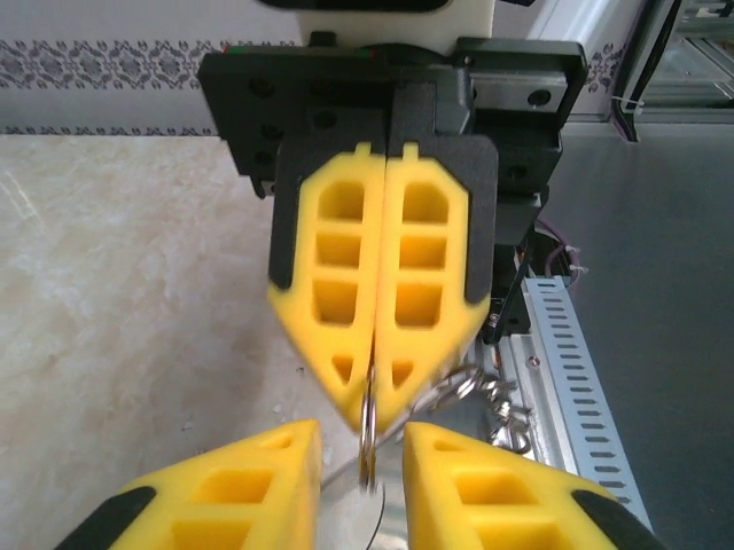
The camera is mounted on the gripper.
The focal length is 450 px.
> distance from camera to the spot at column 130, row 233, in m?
0.521
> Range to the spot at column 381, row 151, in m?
0.109
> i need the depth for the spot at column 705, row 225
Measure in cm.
51.6
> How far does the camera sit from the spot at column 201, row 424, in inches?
14.4
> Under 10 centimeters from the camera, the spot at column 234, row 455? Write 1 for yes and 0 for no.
1
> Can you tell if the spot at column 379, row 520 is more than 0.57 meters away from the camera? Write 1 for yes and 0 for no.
0
